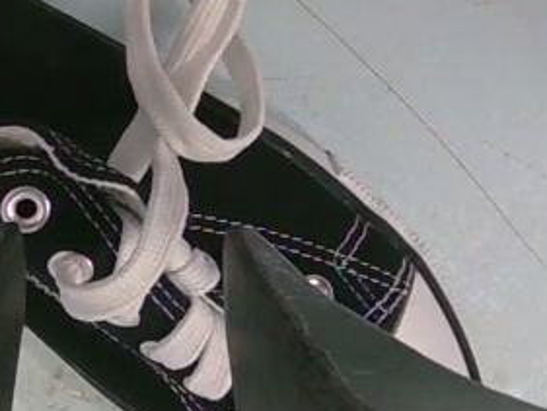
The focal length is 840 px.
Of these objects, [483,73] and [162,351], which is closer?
[162,351]

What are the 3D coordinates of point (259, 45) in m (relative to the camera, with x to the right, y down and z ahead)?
(-0.005, -0.046, 0.241)

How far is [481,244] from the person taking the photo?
0.283m

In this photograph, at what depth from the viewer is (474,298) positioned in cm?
28.6

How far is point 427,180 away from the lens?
0.889 ft

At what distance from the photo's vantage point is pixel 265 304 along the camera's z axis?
0.348 ft

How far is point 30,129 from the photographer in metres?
0.167

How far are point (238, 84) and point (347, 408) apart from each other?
0.537ft

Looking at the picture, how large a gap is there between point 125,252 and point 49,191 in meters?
0.020

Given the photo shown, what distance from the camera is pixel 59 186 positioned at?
0.166m

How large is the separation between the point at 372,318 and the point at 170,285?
63 mm

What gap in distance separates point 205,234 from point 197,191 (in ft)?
0.035

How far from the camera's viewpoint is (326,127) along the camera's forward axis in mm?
254

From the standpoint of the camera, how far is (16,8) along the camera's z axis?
18.4 cm

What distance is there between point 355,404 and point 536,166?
0.225 metres

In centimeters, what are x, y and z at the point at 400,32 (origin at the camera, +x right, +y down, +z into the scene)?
(3.7, -5.2, 25.7)

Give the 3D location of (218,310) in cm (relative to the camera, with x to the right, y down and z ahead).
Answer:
(-1.3, 2.3, 19.1)

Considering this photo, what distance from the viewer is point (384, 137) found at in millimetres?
262

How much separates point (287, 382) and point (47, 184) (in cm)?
9.7

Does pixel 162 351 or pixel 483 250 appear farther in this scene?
pixel 483 250
